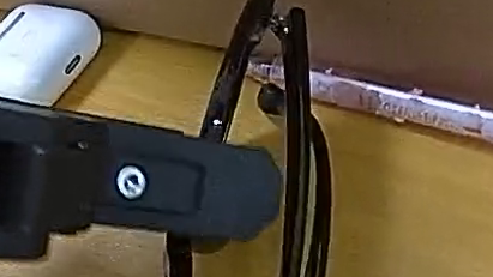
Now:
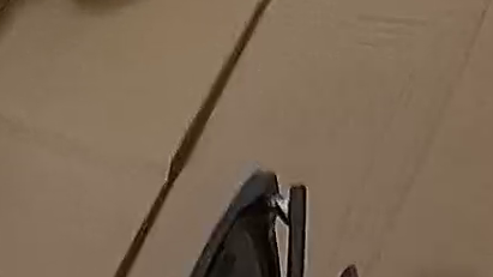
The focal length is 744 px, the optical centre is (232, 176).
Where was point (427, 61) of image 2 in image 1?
out of view
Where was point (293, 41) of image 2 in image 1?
out of view
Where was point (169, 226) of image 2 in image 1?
out of view
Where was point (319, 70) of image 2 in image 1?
out of view
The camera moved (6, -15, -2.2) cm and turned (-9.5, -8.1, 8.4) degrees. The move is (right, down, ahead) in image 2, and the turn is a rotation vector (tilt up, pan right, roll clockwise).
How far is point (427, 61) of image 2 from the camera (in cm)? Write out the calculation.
In image 1: out of view, so can't triangulate
Depth ≈ 24.2 cm
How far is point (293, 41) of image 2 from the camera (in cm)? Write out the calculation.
In image 1: out of view, so can't triangulate
Depth ≈ 27.5 cm
